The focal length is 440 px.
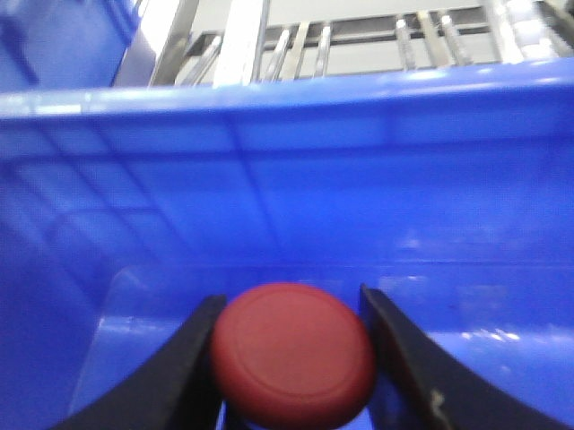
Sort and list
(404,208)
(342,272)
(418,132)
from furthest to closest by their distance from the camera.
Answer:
(342,272) → (404,208) → (418,132)

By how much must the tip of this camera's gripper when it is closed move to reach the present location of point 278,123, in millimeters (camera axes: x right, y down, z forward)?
(-6, -67, 71)

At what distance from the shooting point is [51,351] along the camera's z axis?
0.870 feet

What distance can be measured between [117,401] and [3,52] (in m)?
0.319

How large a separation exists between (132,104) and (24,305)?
13.7 centimetres

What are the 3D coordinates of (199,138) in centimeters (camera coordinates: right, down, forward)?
(-4.1, -3.1, 20.1)

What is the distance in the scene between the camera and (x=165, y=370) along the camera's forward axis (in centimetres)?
7.9

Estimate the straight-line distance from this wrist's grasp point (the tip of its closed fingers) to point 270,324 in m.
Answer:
0.023

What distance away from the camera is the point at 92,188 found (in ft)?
0.800

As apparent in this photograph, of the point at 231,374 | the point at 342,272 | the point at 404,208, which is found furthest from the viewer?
the point at 342,272

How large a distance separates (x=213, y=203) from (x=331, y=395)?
6.73 inches

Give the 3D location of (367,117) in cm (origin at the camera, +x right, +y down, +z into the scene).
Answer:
(3.2, -3.6, 18.2)

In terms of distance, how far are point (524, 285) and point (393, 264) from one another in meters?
0.080

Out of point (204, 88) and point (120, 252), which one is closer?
point (204, 88)

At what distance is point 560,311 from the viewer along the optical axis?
0.872ft

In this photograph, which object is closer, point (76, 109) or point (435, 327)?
point (76, 109)

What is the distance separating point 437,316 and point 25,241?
0.806 feet

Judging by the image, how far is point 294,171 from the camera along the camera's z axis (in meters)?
0.215

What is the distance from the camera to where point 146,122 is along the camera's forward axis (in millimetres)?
196

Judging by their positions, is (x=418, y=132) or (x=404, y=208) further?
(x=404, y=208)

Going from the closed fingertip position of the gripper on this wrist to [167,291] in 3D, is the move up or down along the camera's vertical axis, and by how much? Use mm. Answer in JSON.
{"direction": "down", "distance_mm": 29}

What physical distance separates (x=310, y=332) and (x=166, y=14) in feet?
1.639

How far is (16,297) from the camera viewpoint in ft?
0.791

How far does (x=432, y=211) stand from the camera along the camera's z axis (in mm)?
233

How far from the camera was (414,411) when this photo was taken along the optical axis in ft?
0.242

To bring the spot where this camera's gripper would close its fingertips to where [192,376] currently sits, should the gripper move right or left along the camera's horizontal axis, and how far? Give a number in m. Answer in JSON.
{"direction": "left", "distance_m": 0.019}

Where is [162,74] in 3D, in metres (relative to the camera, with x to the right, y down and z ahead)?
(-0.131, -0.134, 0.453)
